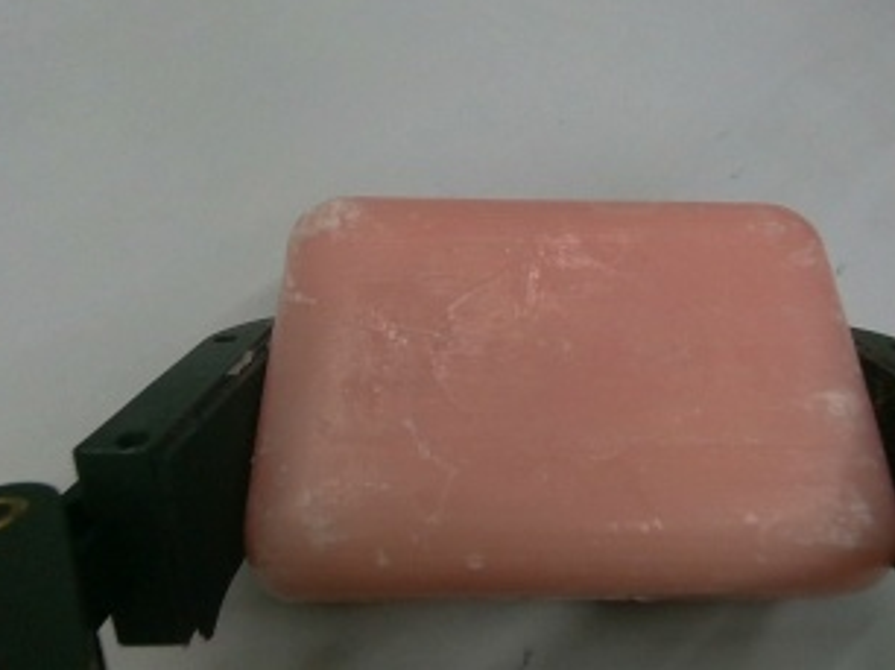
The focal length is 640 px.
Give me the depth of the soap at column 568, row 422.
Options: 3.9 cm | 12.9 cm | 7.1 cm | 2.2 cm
7.1 cm
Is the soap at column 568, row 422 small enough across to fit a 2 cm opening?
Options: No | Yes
No
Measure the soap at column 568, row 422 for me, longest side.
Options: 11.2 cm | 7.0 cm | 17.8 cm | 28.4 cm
7.0 cm
